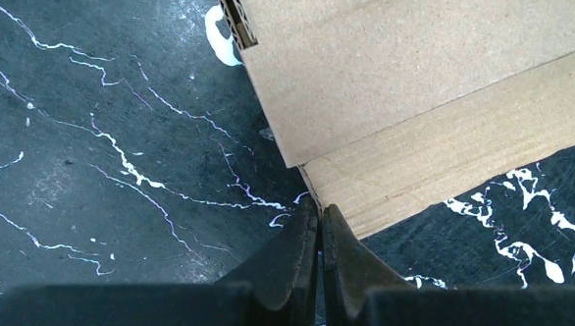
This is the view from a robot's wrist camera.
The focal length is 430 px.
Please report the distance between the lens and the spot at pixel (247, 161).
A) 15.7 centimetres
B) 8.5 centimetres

A

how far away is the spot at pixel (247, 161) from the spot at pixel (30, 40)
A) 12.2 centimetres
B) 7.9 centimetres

B

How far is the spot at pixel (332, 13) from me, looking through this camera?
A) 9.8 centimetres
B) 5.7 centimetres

A

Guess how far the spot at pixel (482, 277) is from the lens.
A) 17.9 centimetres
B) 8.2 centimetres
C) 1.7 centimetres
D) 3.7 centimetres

A

